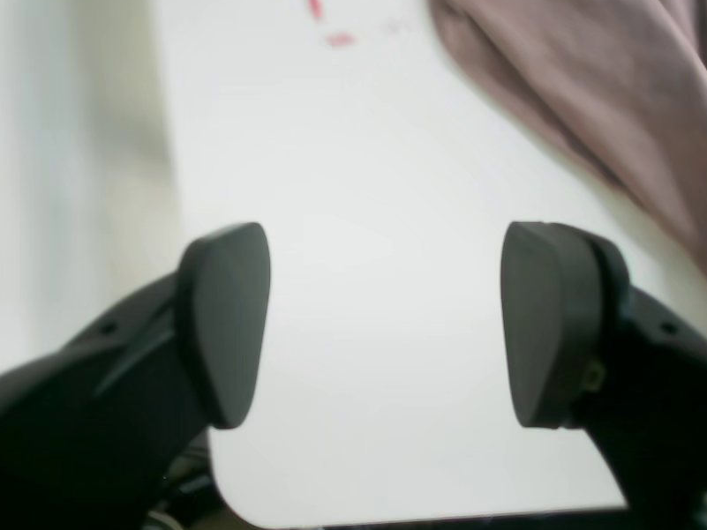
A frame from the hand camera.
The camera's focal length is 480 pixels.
Which is further off, the spot at 30,349 or the spot at 159,391? the spot at 30,349
Camera-to-spot at 449,135 range? 0.353 metres
What distance is the spot at 319,206 from the camera at? 0.380 metres
How far does the camera sit from the spot at 431,144? 0.357 metres
How far off is the spot at 532,126 from whoever took this picture? 0.331 metres
